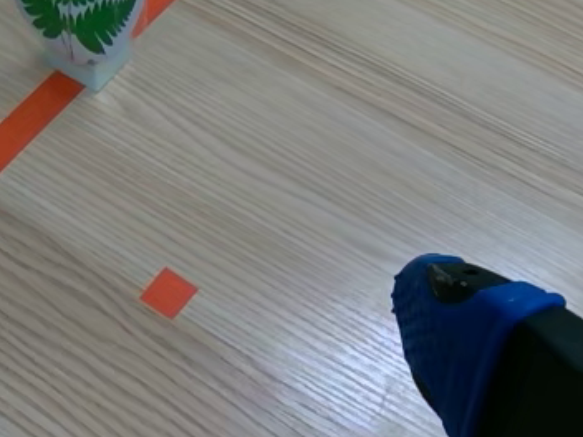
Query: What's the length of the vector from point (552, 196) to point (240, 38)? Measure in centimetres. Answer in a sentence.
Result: It's about 19.8 centimetres.
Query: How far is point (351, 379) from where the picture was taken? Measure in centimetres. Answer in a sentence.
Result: I'd say 29.8 centimetres.
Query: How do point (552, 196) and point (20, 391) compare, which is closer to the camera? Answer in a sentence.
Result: Point (20, 391) is closest.
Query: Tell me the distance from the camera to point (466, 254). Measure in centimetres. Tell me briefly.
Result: Maybe 34.3 centimetres.
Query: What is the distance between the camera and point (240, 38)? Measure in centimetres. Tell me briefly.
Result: Roughly 38.7 centimetres from the viewpoint.
